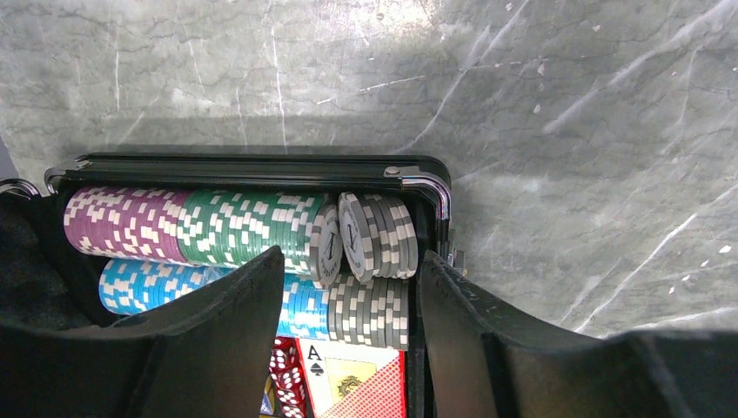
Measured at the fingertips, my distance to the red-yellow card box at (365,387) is 12 centimeters.
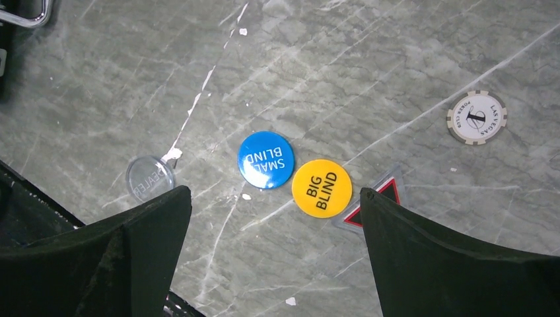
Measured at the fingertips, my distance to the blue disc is 10 centimeters.
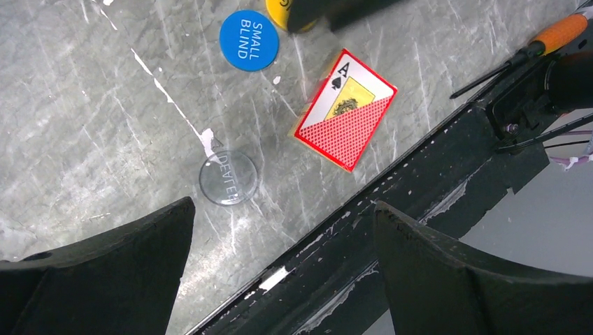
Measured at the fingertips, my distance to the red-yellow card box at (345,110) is 15 centimeters.
